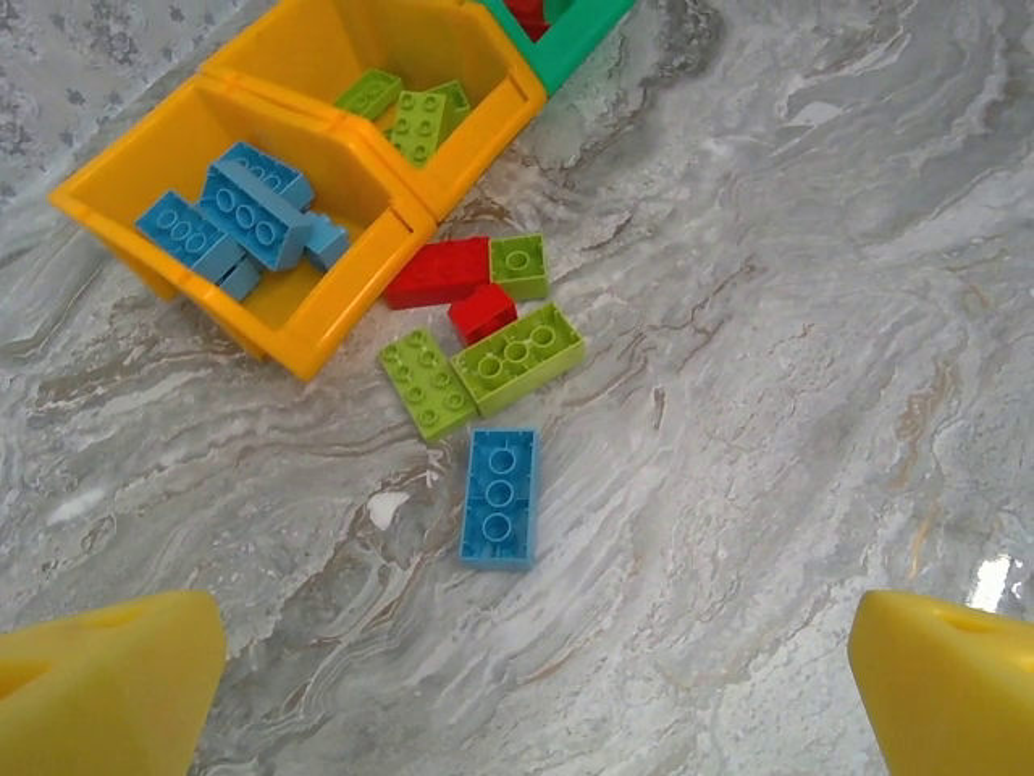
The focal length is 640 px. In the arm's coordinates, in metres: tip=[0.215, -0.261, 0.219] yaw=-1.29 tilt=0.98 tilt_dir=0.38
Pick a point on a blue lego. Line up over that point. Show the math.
Blue lego: pixel (496, 540)
Going straight down, the gripper lands at: (604, 712)
Gap right in the image ≈ -0.043 m
Gap up in the image ≈ 0.068 m
Image right, in the arm's axes = (cos(yaw), sin(yaw)) = (cos(-1.29), sin(-1.29)) = (0.277, -0.961)
Image up, in the arm's axes = (-sin(yaw), cos(yaw)) = (0.961, 0.277)
Move = gap right * image right + gap up * image up = -0.043 * (0.277, -0.961) + 0.068 * (0.961, 0.277) = (0.053, 0.060) m
New position = tip + move = (0.215, -0.261) + (0.053, 0.060) = (0.268, -0.201) m
Distance to move = sqrt(0.053^2 + 0.060^2) = 0.080 m
Lined up before the move (within 0.02 m)? 0.080 >= 0.02, so no
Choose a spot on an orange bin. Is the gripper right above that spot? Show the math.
Orange bin: pixel (299, 314)
Going straight down, the gripper lands at: (604, 712)
Gap right in the image ≈ -0.145 m
Gap up in the image ≈ 0.183 m
Image right, in the arm's axes = (cos(yaw), sin(yaw)) = (cos(-1.29), sin(-1.29)) = (0.277, -0.961)
Image up, in the arm's axes = (-sin(yaw), cos(yaw)) = (0.961, 0.277)
Move = gap right * image right + gap up * image up = -0.145 * (0.277, -0.961) + 0.183 * (0.961, 0.277) = (0.136, 0.190) m
New position = tip + move = (0.215, -0.261) + (0.136, 0.190) = (0.351, -0.071) m
Distance to move = sqrt(0.136^2 + 0.190^2) = 0.234 m
Lined up (within 0.02 m)? 0.234 >= 0.02, so no
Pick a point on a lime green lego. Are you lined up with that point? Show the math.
Lime green lego: pixel (540, 346)
Going straight down, the gripper lands at: (604, 712)
Gap right in the image ≈ -0.022 m
Gap up in the image ≈ 0.169 m
Image right, in the arm's axes = (cos(yaw), sin(yaw)) = (cos(-1.29), sin(-1.29)) = (0.277, -0.961)
Image up, in the arm's axes = (-sin(yaw), cos(yaw)) = (0.961, 0.277)
Move = gap right * image right + gap up * image up = -0.022 * (0.277, -0.961) + 0.169 * (0.961, 0.277) = (0.156, 0.068) m
New position = tip + move = (0.215, -0.261) + (0.156, 0.068) = (0.371, -0.193) m
Distance to move = sqrt(0.156^2 + 0.068^2) = 0.170 m
Lined up (within 0.02 m)? 0.170 >= 0.02, so no
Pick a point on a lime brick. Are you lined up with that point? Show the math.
Lime brick: pixel (519, 257)
Going straight down, the gripper lands at: (604, 712)
Gap right in the image ≈ -0.033 m
Gap up in the image ≈ 0.230 m
Image right, in the arm's axes = (cos(yaw), sin(yaw)) = (cos(-1.29), sin(-1.29)) = (0.277, -0.961)
Image up, in the arm's axes = (-sin(yaw), cos(yaw)) = (0.961, 0.277)
Move = gap right * image right + gap up * image up = -0.033 * (0.277, -0.961) + 0.230 * (0.961, 0.277) = (0.212, 0.095) m
New position = tip + move = (0.215, -0.261) + (0.212, 0.095) = (0.427, -0.166) m
Distance to move = sqrt(0.212^2 + 0.095^2) = 0.232 m
Lined up (within 0.02 m)? 0.232 >= 0.02, so no
